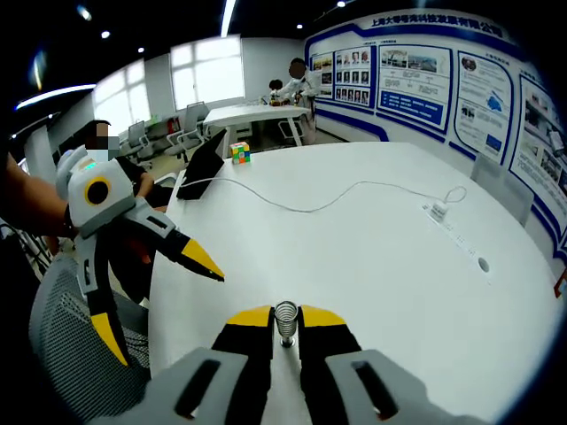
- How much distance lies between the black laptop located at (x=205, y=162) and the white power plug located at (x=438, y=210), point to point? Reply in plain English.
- ~0.612 m
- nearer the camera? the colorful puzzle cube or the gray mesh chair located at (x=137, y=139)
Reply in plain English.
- It looks like the colorful puzzle cube is nearer.
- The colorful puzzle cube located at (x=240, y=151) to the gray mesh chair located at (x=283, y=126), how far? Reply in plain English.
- Somewhere around 1.853 m.
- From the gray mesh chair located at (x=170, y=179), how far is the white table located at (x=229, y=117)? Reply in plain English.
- About 1.068 m, straight-line.
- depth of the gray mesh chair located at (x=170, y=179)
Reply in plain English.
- It's 0.946 m away.
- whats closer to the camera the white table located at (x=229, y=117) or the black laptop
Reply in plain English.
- That's the black laptop.
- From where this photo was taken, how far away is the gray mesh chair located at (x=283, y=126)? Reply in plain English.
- I'd estimate 2.142 m.
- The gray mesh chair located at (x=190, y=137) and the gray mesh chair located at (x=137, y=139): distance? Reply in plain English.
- Looks like 1.614 m.
